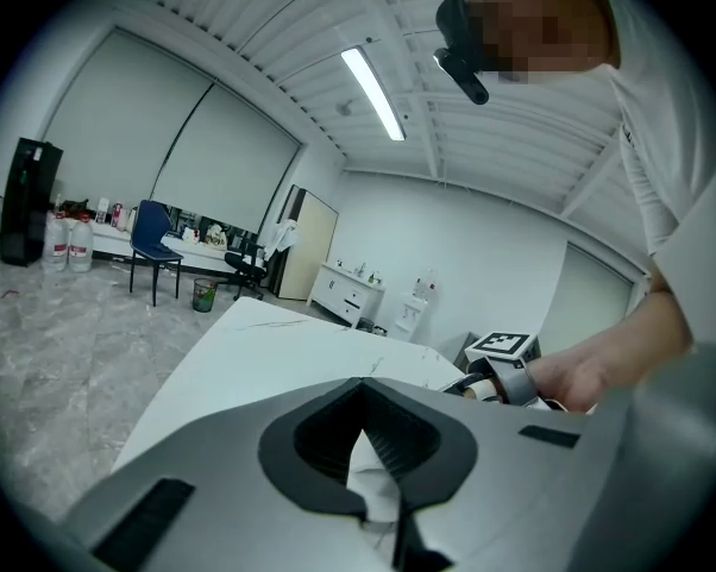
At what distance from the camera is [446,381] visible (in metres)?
0.445

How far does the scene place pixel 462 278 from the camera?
2.503m

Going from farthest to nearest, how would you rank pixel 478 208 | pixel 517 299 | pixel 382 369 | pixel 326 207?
pixel 326 207, pixel 478 208, pixel 517 299, pixel 382 369

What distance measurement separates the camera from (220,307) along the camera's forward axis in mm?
1761

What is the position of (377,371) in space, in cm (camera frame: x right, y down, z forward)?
(4.4, 19.4, 38.0)

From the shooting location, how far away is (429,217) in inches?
110.49

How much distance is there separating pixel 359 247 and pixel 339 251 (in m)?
0.452

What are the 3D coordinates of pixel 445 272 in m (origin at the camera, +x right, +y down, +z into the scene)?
(1.359, -0.209, 2.624)

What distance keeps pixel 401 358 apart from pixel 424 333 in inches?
94.31

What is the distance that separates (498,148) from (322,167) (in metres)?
3.068

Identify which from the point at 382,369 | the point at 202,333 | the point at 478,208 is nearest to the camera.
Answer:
the point at 382,369

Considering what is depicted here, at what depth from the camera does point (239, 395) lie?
175 mm

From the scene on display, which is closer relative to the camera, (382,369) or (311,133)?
(382,369)

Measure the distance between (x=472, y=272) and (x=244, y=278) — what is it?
11.227 ft

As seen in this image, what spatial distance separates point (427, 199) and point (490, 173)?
3.648 feet

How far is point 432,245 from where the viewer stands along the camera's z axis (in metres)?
2.756

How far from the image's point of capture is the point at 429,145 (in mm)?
1960

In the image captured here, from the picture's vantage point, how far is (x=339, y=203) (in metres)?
3.703

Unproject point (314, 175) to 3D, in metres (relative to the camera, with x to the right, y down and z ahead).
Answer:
(-0.860, -2.201, 3.206)

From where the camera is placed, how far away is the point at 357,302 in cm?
273.7

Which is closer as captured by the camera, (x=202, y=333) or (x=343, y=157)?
(x=202, y=333)

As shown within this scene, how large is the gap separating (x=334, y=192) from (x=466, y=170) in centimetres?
267.0
